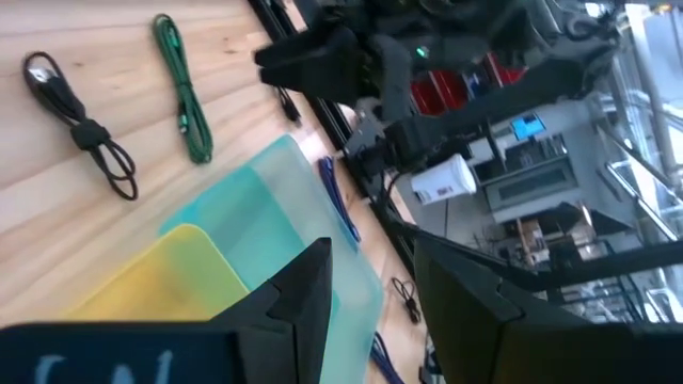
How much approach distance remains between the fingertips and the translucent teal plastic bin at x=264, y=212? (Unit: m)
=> 0.296m.
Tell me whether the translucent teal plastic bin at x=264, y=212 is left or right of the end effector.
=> Left.
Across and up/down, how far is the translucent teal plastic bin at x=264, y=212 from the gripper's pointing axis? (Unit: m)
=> 0.110m left, then 0.110m down.
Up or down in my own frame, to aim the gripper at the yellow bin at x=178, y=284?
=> Down.
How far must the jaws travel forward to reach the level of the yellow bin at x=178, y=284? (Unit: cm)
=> 15.0cm.
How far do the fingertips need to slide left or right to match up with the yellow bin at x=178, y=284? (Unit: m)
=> 0.150m left.
